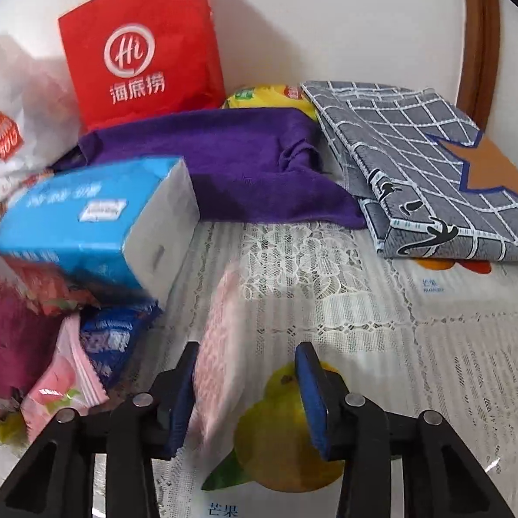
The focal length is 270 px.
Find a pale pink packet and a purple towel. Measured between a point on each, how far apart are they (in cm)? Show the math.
Pale pink packet: pixel (219, 384), depth ≈ 8.8 cm
Purple towel: pixel (250, 160), depth ≈ 24.7 cm
Offset in the image plane ≈ 15.5 cm
Depth offset = 24.7 − 8.8 = 15.9 cm
Total distance = √(offset in the image plane² + depth offset²) = √(15.5² + 15.9²) = 22.2 cm
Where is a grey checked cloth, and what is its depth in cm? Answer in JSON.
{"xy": [390, 139], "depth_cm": 23.4}
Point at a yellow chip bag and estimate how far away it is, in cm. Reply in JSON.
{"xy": [265, 96], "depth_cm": 31.8}
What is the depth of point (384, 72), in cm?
32.0
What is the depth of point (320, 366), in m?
0.09
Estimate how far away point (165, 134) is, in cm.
32.7
